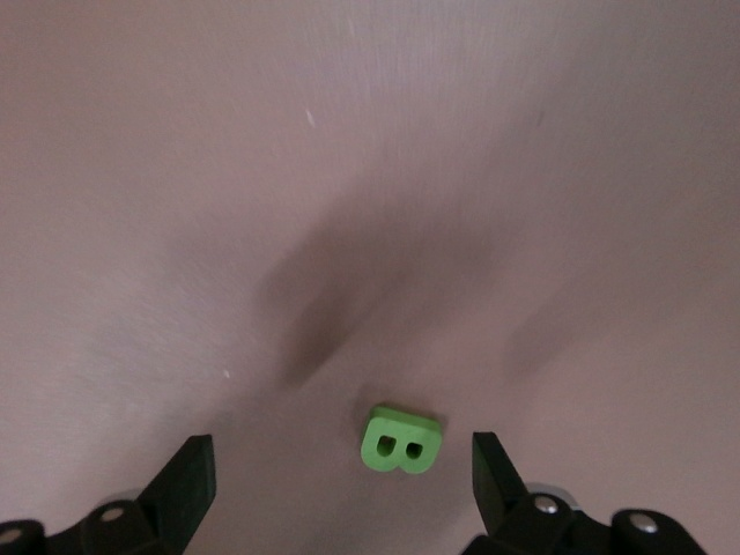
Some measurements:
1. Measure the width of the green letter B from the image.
Roughly 31 mm.
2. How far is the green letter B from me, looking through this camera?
Roughly 188 mm.
